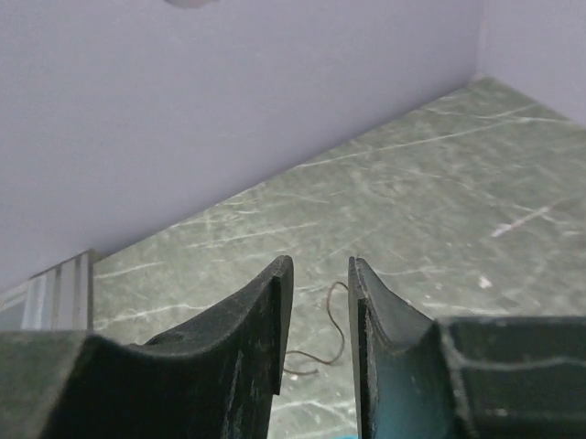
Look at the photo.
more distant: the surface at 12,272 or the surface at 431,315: The surface at 12,272
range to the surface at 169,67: 50.5 cm
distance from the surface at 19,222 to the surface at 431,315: 54.1 cm
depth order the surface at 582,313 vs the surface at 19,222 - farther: The surface at 19,222
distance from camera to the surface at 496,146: 53.0 cm
